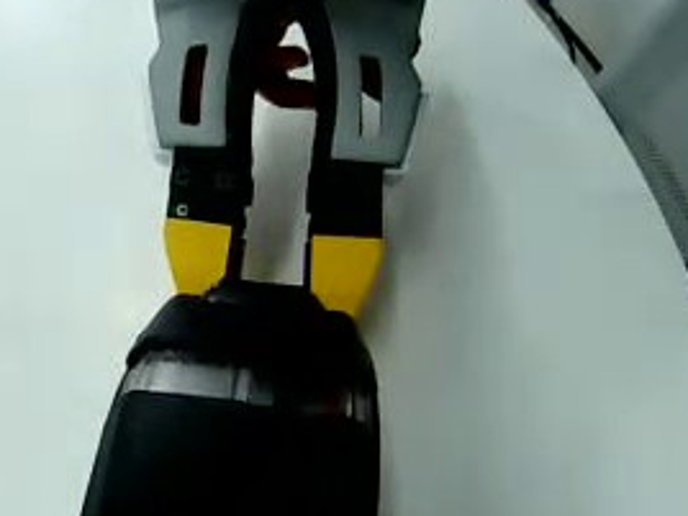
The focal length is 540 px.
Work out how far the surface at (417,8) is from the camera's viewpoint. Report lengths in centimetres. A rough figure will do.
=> 17 cm
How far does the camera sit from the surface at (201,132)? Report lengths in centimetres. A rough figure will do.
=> 16 cm
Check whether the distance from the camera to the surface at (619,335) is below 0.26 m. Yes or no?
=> yes
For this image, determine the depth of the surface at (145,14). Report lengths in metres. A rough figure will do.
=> 0.34 m
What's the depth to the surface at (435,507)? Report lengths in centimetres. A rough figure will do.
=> 15 cm
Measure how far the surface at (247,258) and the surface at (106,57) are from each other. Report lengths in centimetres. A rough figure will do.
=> 19 cm
